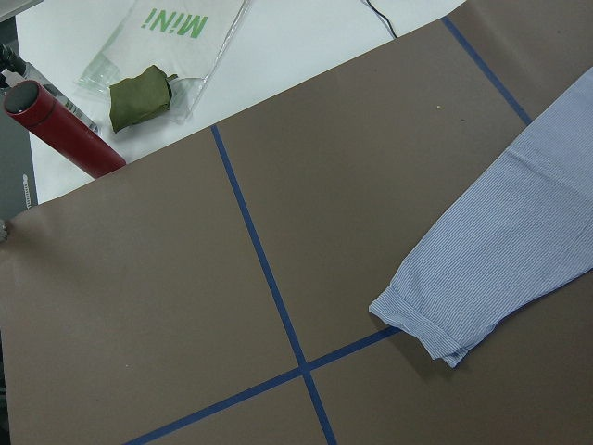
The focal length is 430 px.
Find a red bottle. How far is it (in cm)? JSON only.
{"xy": [30, 104], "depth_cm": 62.7}
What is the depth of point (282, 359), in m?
0.527
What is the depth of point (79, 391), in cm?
56.5
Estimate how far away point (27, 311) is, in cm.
62.8
